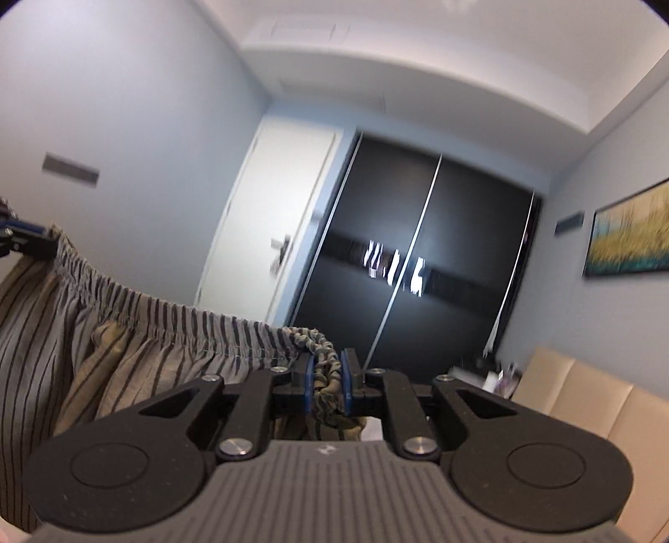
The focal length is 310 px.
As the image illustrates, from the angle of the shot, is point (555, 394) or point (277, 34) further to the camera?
point (277, 34)

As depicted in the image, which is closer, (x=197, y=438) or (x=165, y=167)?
(x=197, y=438)

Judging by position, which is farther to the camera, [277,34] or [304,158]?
[304,158]

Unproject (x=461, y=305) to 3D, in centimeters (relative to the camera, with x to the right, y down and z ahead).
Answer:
(107.1, 19.6, 239.2)

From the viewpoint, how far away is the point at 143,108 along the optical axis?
155.4 centimetres

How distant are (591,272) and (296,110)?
2.800 meters

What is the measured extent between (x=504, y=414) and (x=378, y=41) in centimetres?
229.7

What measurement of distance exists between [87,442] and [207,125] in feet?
8.740

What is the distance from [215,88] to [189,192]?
2.912 feet

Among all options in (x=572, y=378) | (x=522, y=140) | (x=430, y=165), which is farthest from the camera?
(x=430, y=165)

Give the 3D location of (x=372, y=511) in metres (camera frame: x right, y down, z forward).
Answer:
(0.007, 0.037, 0.040)

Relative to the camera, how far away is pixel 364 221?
8.551 ft

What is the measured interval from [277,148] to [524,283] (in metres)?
2.503

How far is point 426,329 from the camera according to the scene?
2443 millimetres

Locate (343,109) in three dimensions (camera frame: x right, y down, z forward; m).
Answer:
(0.128, -1.620, 2.630)

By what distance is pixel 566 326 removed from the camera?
135.7cm

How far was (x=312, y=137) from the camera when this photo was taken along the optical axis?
8.804 feet

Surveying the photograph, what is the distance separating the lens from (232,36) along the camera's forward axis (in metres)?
1.798

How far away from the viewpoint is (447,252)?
8.001 ft

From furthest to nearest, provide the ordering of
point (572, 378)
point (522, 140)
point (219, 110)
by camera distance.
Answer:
point (219, 110)
point (522, 140)
point (572, 378)

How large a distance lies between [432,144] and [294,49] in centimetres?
140.0

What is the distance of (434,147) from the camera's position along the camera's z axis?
2440 millimetres

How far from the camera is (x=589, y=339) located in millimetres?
1090
